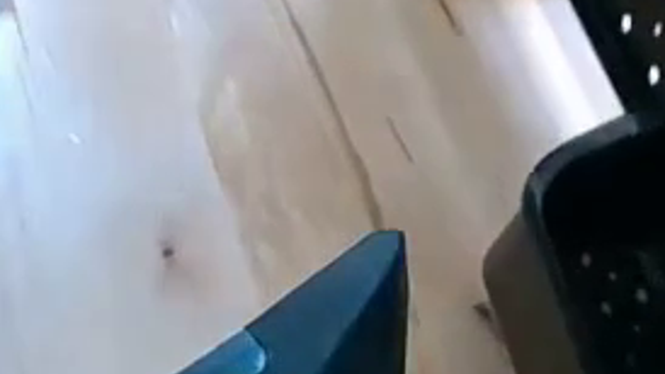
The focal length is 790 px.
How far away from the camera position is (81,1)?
0.896ft

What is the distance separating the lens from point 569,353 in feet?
0.532

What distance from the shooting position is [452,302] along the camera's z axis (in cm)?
25.8

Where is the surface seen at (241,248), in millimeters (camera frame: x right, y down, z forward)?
(-26, 18, 248)

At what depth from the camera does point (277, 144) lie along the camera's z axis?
0.880 feet

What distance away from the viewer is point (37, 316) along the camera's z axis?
0.225m

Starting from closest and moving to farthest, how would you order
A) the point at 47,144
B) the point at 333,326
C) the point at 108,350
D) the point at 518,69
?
the point at 333,326
the point at 108,350
the point at 47,144
the point at 518,69

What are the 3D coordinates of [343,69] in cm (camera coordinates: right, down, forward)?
(0.5, -4.4, 29.1)

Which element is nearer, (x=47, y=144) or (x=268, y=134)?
(x=47, y=144)

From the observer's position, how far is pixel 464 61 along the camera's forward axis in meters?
0.308

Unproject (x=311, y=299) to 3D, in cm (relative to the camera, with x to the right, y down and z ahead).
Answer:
(-0.2, 1.2, 8.4)

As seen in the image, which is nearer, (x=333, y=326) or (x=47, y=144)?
(x=333, y=326)

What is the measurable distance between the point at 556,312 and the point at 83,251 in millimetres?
136

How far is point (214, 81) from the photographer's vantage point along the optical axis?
272mm

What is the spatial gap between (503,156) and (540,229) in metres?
0.128

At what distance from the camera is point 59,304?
8.96 inches

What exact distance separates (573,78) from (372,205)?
116 mm

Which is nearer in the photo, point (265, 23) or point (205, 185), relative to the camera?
point (205, 185)

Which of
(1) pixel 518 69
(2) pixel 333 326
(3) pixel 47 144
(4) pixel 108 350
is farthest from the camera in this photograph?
(1) pixel 518 69

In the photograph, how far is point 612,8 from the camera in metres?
0.302

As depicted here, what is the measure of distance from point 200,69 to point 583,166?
0.147m

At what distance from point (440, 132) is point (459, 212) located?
3.3 centimetres

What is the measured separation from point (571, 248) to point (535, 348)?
0.027 m
